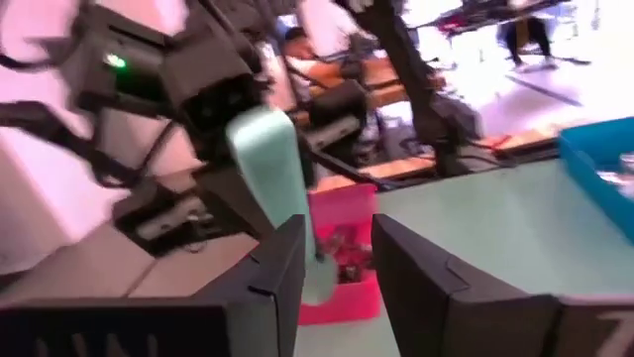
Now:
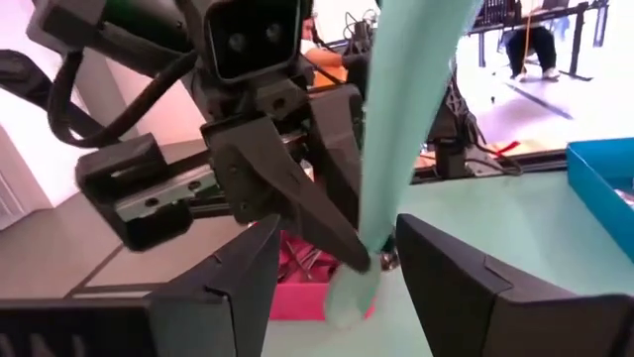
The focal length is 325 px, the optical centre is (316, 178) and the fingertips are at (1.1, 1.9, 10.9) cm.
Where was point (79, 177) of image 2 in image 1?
[116, 217]
